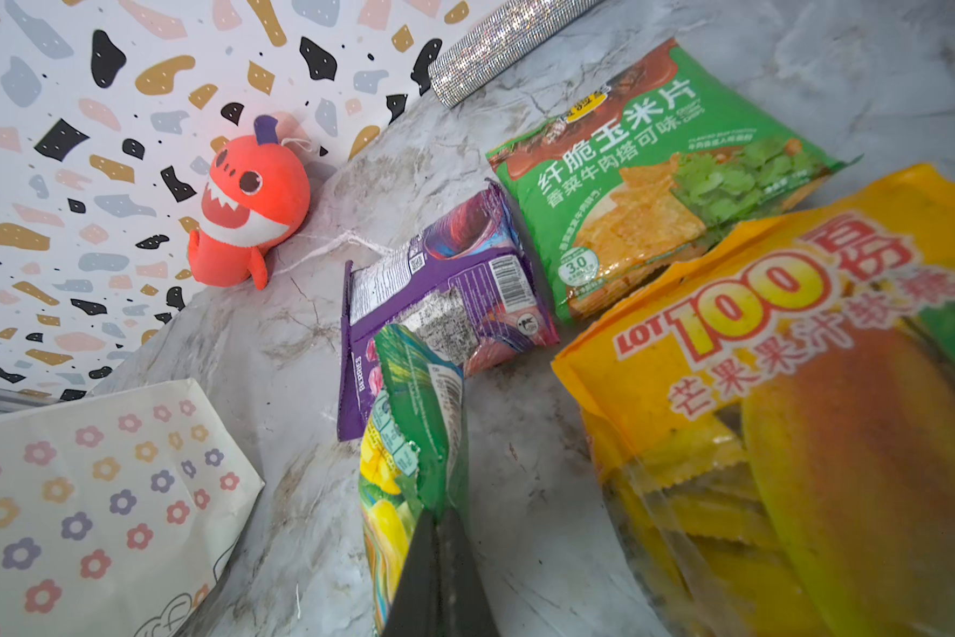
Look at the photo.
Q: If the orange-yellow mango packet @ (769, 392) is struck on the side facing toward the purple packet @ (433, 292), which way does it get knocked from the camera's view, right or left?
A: Right
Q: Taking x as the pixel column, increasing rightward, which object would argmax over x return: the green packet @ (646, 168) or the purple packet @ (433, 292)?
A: The green packet
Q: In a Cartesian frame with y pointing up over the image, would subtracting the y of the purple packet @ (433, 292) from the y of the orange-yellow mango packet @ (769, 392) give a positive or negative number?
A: Negative
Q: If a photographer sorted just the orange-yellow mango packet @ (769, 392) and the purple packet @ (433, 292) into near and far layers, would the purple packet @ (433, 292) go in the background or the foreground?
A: The background
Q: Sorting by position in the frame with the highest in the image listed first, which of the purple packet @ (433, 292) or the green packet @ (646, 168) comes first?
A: The green packet
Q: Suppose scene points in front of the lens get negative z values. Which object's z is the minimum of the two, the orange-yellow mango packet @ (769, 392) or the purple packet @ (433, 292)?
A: The purple packet
